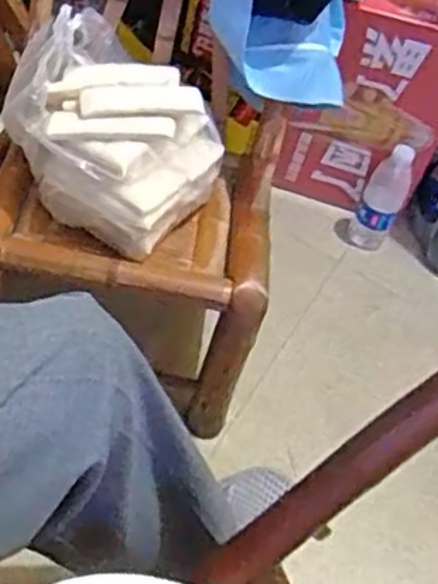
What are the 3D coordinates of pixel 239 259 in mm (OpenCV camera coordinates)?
(24, -43, 991)

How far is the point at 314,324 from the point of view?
1.297 metres

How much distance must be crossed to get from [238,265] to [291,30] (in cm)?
29.4

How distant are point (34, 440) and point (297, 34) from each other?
62.1 centimetres

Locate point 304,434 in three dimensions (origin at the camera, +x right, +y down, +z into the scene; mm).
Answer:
(109, 182, 1142)

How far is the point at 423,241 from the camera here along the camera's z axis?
140.1 centimetres

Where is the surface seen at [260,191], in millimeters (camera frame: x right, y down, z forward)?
(52, -129, 1011)

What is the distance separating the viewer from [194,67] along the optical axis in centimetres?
122.4

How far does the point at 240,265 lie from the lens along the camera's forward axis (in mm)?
987

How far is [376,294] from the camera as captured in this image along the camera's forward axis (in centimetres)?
133.2

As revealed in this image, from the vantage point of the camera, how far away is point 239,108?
50.21 inches

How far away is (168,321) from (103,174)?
269mm

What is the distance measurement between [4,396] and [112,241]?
464mm

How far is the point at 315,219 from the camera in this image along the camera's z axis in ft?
4.698

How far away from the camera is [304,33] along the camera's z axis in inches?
36.90

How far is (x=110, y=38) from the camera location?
3.223 feet
